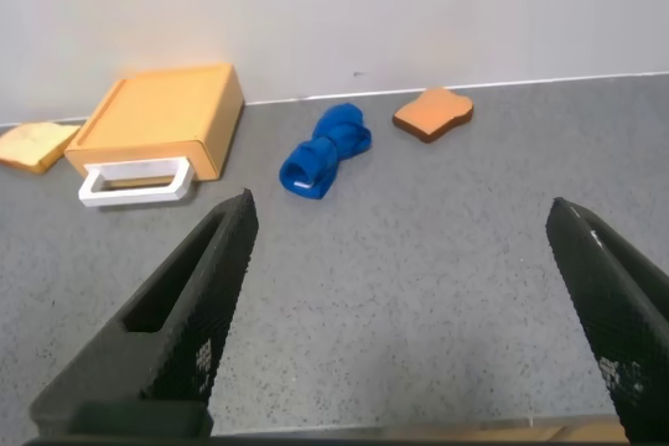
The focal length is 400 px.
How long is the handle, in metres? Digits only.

0.152

